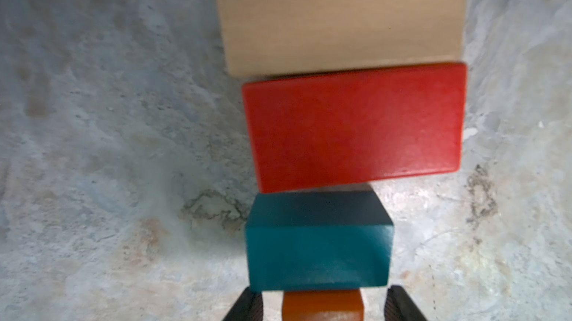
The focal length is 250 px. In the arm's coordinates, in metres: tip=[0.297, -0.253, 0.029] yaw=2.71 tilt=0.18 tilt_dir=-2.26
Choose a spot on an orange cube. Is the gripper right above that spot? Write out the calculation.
Orange cube: at (322, 316)
Spot straight below the gripper: (322, 297)
Gap right in the picture ≈ 0.000 m
Gap up in the picture ≈ 0.002 m
Picture right, in the arm's axes = (cos(yaw), sin(yaw)) = (cos(2.71), sin(2.71)) = (-0.908, 0.418)
Picture up, in the arm's axes = (-sin(yaw), cos(yaw)) = (-0.418, -0.908)
Move = gap right * picture right + gap up * picture up = 0.000 * (-0.908, 0.418) + 0.002 * (-0.418, -0.908) = (-0.001, -0.002) m
New position = tip + move = (0.297, -0.253) + (-0.001, -0.002) = (0.296, -0.255) m
Distance to move = sqrt((-0.001)^2 + (-0.002)^2) = 0.002 m
Lined up (within 0.02 m)? 0.002 < 0.02, so yes
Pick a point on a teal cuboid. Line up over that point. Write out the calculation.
Teal cuboid: at (317, 237)
Spot straight below the gripper: (322, 297)
Gap right in the picture ≈ -0.002 m
Gap up in the picture ≈ 0.029 m
Picture right, in the arm's axes = (cos(yaw), sin(yaw)) = (cos(2.71), sin(2.71)) = (-0.908, 0.418)
Picture up, in the arm's axes = (-sin(yaw), cos(yaw)) = (-0.418, -0.908)
Move = gap right * picture right + gap up * picture up = -0.002 * (-0.908, 0.418) + 0.029 * (-0.418, -0.908) = (-0.010, -0.027) m
New position = tip + move = (0.297, -0.253) + (-0.010, -0.027) = (0.287, -0.280) m
Distance to move = sqrt((-0.010)^2 + (-0.027)^2) = 0.029 m
Lined up to begin with (within 0.02 m)? 0.029 >= 0.02, so no
